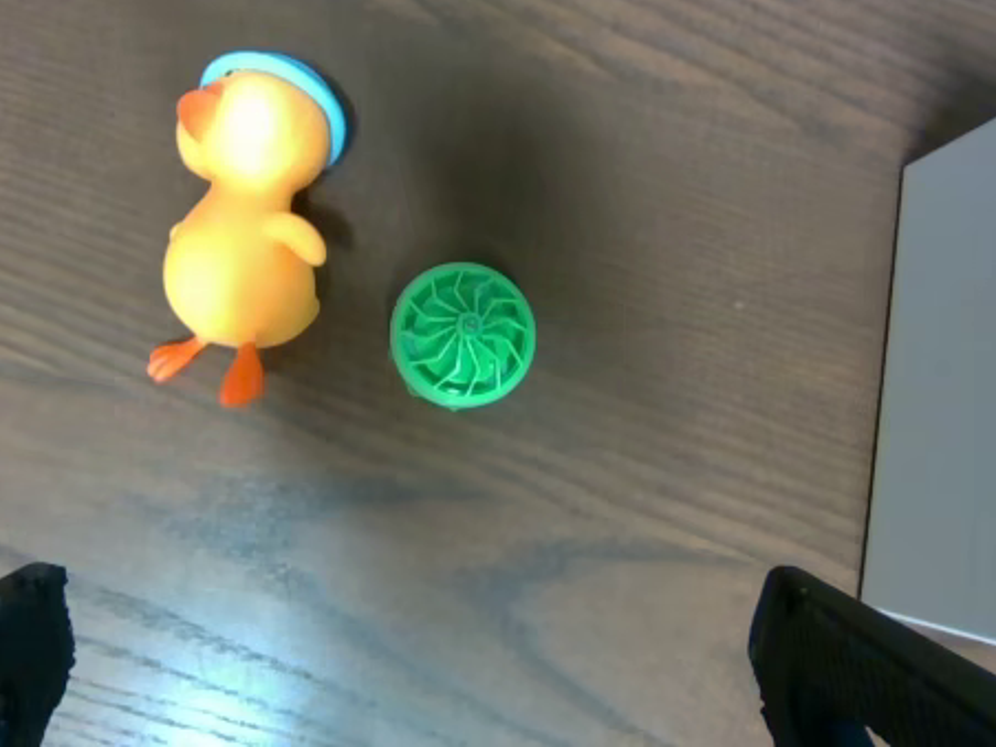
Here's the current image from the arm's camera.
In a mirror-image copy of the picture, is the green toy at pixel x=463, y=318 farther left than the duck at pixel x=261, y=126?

yes

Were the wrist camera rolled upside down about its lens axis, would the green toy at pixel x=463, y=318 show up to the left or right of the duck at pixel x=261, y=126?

left

